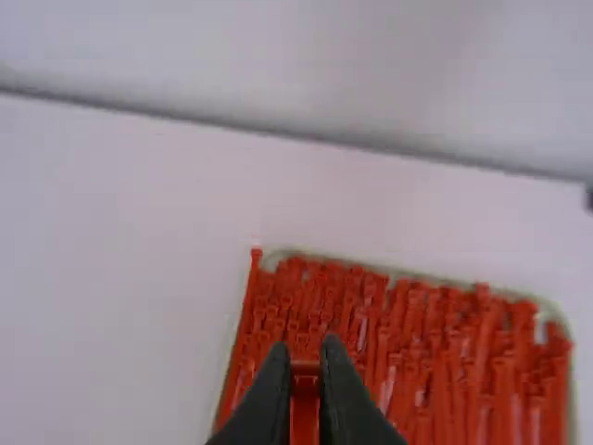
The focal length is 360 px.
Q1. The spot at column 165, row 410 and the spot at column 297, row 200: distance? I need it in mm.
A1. 205

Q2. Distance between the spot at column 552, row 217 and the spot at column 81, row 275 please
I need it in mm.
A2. 433

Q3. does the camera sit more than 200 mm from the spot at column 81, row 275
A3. yes

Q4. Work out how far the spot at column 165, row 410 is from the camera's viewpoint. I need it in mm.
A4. 276

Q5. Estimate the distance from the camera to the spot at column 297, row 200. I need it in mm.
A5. 343

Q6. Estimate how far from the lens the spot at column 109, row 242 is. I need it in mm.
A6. 328

